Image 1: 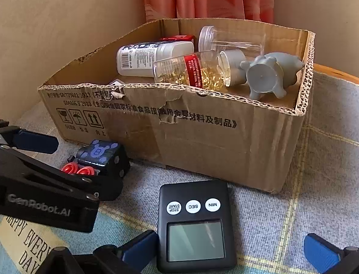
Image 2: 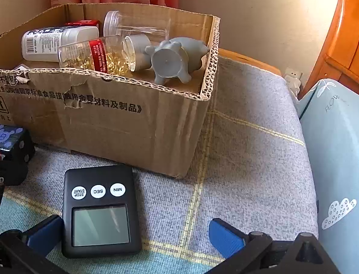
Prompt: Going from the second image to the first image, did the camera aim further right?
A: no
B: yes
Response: A

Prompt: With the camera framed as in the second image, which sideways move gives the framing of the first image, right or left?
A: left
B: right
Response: A

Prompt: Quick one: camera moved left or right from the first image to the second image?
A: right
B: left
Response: A

